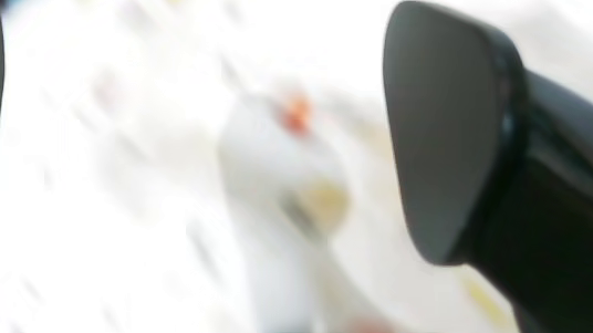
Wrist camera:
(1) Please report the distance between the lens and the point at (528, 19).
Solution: around 14 cm
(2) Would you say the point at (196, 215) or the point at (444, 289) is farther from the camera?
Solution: the point at (196, 215)
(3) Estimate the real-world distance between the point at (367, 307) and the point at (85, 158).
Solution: around 10 cm
